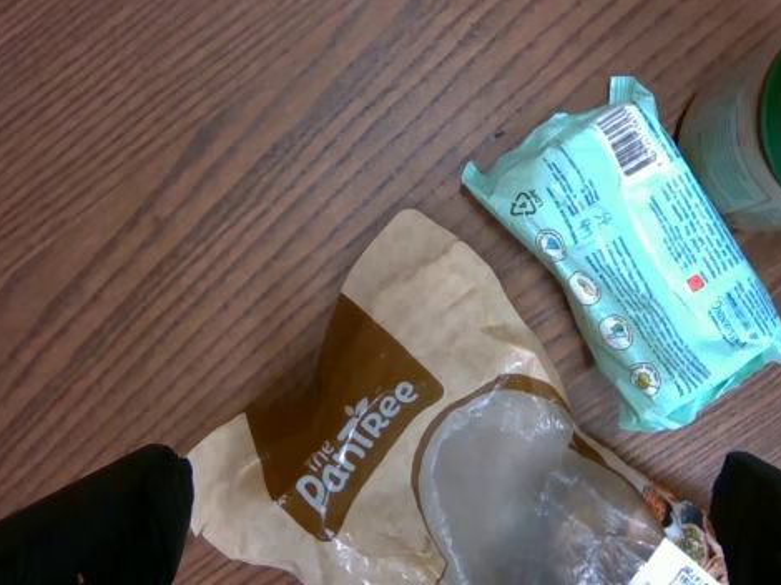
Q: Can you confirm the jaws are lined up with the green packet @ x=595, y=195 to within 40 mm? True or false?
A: false
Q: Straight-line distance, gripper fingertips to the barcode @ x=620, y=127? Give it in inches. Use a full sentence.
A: The gap from the gripper tips to the barcode @ x=620, y=127 is around 6.1 in.
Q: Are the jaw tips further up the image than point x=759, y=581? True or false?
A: True.
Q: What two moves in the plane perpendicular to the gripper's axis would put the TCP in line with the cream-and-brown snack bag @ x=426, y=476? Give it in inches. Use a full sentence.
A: Aligning the claw with the cream-and-brown snack bag @ x=426, y=476 in the end effector's frame takes 0.2 in to the left and 3.4 in down.
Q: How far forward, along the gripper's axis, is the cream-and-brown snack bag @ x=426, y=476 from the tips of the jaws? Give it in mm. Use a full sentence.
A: Along the gripper's pointing direction, the cream-and-brown snack bag @ x=426, y=476 lies ahead of the fingertips by 85 mm.
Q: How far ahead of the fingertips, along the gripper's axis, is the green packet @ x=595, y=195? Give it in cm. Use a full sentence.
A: Projected onto the approach axis, the distance from the fingertips to the green packet @ x=595, y=195 comes to 12.2 cm.
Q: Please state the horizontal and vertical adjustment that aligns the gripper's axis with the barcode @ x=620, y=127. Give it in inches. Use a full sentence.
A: The sideways and vertical offset from the gripper's axis to the barcode @ x=620, y=127 is 2.6 in to the right and 1.5 in up.
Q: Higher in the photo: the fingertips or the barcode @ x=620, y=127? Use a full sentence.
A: In the photo, the barcode @ x=620, y=127 appears higher than the fingertips.
